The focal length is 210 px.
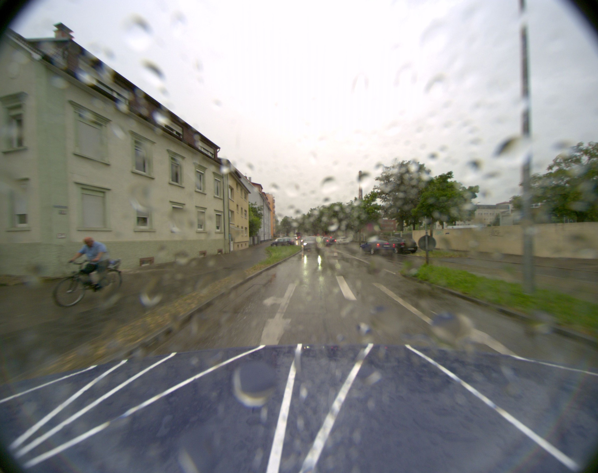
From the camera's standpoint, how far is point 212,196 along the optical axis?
1953 centimetres

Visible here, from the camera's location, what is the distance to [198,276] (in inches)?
375

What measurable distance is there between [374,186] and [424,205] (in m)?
17.2

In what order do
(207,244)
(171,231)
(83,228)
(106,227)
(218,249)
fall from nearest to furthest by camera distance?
(83,228)
(106,227)
(171,231)
(207,244)
(218,249)

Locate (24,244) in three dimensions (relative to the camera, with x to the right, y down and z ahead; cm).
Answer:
(-1176, 24, 895)

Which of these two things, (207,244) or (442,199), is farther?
(207,244)

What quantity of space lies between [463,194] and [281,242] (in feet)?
83.3

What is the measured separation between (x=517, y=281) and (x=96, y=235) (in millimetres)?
23916

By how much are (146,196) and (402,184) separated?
100.0 ft

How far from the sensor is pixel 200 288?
718 centimetres

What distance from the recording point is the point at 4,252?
9108 millimetres

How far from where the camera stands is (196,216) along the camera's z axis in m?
17.2

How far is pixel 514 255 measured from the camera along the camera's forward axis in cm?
1339

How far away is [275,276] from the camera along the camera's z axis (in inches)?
356

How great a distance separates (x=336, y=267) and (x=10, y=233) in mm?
14574

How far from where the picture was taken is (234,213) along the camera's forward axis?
2463cm

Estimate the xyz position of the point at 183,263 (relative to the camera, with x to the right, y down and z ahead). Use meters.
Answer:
(-8.21, 1.70, 14.74)

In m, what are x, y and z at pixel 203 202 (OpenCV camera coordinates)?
(-8.34, -3.11, 18.18)

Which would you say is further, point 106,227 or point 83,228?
point 106,227

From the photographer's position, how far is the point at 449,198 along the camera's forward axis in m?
14.5

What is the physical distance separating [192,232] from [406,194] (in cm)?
2799

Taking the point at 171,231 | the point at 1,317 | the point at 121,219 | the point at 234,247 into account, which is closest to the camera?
the point at 1,317

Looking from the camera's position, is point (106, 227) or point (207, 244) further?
point (207, 244)
